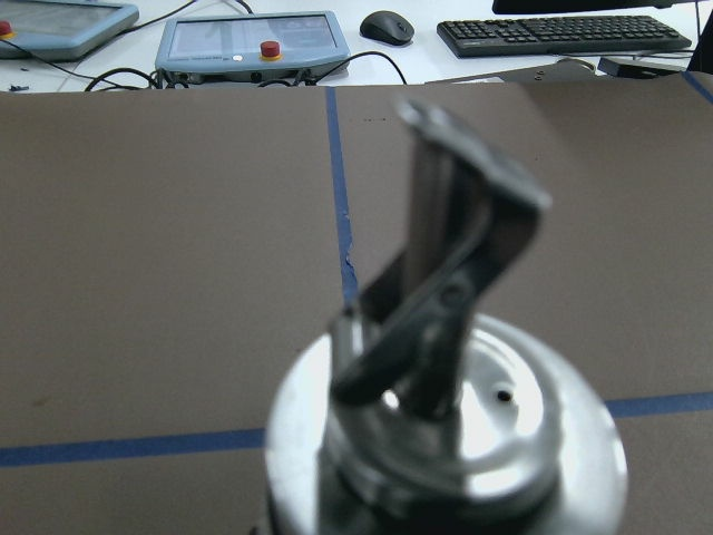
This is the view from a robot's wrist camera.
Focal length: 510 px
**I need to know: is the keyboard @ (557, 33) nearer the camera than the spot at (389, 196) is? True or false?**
false

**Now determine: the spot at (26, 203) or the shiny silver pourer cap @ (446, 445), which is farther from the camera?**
the spot at (26, 203)

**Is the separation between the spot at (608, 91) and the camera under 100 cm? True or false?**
true

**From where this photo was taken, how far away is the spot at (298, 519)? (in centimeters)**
14.0 cm

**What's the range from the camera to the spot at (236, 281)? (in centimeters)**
33.2 cm

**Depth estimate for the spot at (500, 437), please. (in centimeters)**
14.0 cm

